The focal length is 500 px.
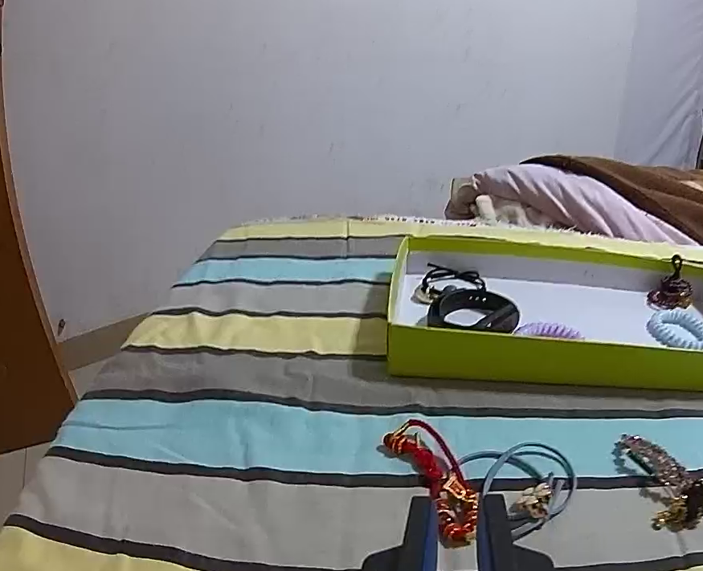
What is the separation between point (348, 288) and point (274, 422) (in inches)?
6.23

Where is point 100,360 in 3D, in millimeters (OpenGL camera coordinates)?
(-713, -170, -1251)

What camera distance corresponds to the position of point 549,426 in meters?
0.240

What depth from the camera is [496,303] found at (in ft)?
1.107

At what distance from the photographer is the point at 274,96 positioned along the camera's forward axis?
1.223m

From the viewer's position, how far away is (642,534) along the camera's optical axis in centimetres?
17.0

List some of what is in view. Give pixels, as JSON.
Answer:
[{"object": "light blue hair band", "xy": [526, 474]}]

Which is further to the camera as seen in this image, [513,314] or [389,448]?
[513,314]

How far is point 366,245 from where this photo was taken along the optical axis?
470 mm

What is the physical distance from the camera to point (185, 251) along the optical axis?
50.91 inches

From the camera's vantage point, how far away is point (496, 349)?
265 millimetres

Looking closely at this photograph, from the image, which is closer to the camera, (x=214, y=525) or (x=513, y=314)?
(x=214, y=525)

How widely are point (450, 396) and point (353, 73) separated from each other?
3.944ft

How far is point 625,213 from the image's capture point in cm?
63.2

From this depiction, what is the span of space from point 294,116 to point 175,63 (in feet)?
1.164

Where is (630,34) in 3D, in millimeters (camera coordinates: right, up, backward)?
(1007, 1064, -1556)

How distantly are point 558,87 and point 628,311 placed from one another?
148.8 cm
